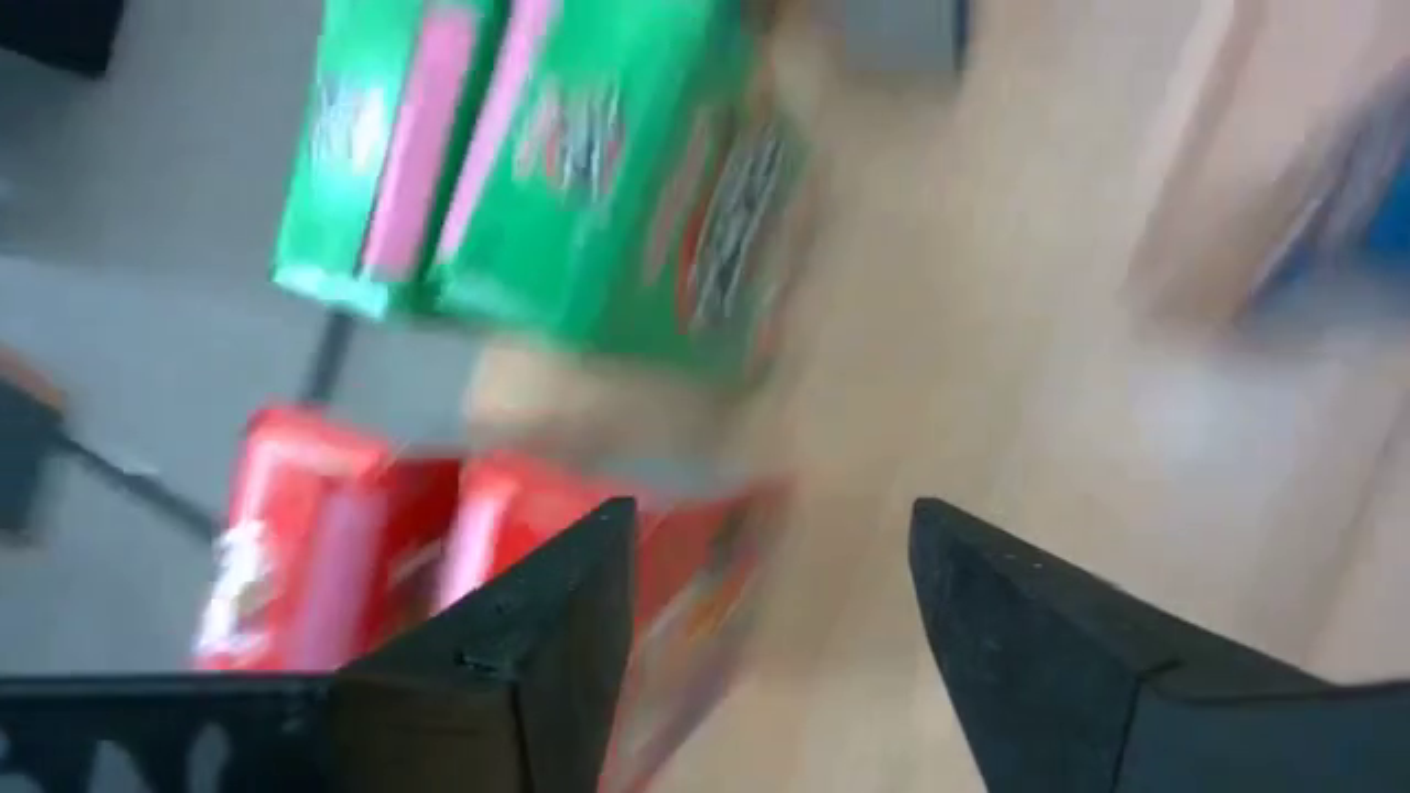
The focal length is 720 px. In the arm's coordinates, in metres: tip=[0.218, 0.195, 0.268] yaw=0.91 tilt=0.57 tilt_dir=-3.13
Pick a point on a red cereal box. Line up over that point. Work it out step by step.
Red cereal box: at (331, 542)
Where the gripper would land: (891, 496)
Error right in the image ≈ -0.094 m
Error up in the image ≈ -0.006 m
Image right, in the arm's axes = (cos(yaw), sin(yaw)) = (cos(0.91), sin(0.91)) = (0.614, 0.790)
Image up, in the arm's axes = (-sin(yaw), cos(yaw)) = (-0.790, 0.614)
Move = error right * image right + error up * image up = -0.094 * (0.614, 0.790) + (-0.006) * (-0.790, 0.614) = (-0.053, -0.078) m
Goal = tip + move = (0.218, 0.195) + (-0.053, -0.078) = (0.165, 0.117) m
Length of the move = sqrt((-0.053)^2 + (-0.078)^2) = 0.094 m
Lined up before the move (within 0.02 m)? 0.094 >= 0.02, so no
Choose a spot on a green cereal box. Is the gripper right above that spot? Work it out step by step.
Green cereal box: at (633, 161)
Where the gripper would land: (891, 496)
Error right in the image ≈ -0.027 m
Error up in the image ≈ 0.064 m
Image right, in the arm's axes = (cos(yaw), sin(yaw)) = (cos(0.91), sin(0.91)) = (0.614, 0.790)
Image up, in the arm's axes = (-sin(yaw), cos(yaw)) = (-0.790, 0.614)
Move = error right * image right + error up * image up = -0.027 * (0.614, 0.790) + 0.064 * (-0.790, 0.614) = (-0.067, 0.018) m
Goal = tip + move = (0.218, 0.195) + (-0.067, 0.018) = (0.151, 0.213) m
Length of the move = sqrt((-0.067)^2 + 0.018^2) = 0.069 m
Lined up (within 0.02 m)? 0.069 >= 0.02, so no
